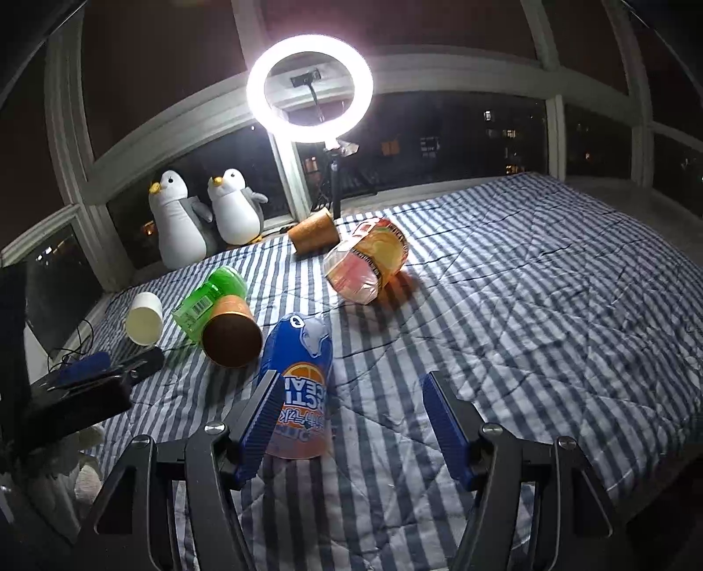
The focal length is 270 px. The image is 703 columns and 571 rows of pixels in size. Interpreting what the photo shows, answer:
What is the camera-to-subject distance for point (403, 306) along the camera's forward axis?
1.099 feet

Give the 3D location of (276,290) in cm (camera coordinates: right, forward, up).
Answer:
(-12.6, 43.5, 2.1)

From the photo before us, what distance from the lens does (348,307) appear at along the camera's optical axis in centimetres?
35.7

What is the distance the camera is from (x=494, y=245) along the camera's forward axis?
401 millimetres

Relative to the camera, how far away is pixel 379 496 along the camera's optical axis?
0.543 ft

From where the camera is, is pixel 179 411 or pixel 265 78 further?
pixel 265 78

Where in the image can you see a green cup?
(210, 301)

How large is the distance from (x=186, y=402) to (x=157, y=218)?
57.6 cm

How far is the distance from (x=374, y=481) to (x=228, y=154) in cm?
81.5

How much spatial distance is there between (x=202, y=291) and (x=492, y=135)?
2.979 feet

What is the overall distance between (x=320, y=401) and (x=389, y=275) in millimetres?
197

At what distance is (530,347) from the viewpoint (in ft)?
0.771

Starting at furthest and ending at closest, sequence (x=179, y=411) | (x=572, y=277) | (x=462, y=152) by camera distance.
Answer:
(x=462, y=152) → (x=572, y=277) → (x=179, y=411)

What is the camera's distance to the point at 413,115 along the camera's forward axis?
2.042 feet

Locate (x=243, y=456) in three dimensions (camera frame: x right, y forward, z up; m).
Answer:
(-0.033, 0.069, -0.047)

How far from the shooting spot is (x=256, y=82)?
39.9cm

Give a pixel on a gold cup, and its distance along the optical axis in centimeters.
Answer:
(232, 336), 30.6 centimeters

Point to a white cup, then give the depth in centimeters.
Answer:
(144, 319), 37.3 centimeters

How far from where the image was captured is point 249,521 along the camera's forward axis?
15.7 cm

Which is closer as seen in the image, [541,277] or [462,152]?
[541,277]

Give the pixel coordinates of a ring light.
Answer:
(310,88)
